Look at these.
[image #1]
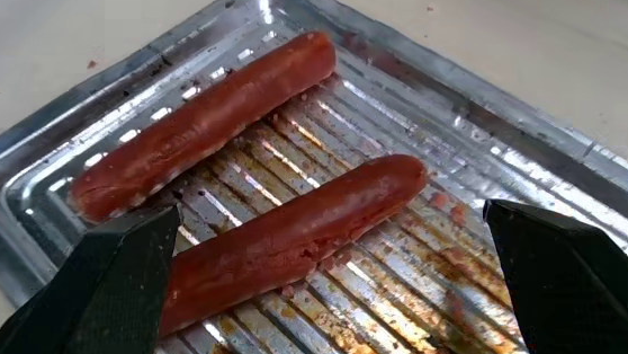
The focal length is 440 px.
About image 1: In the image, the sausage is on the left.
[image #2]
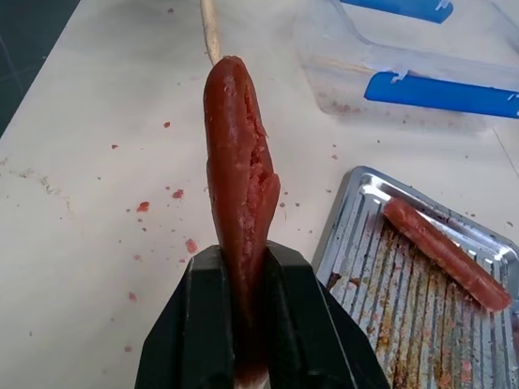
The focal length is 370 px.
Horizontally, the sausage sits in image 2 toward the right.
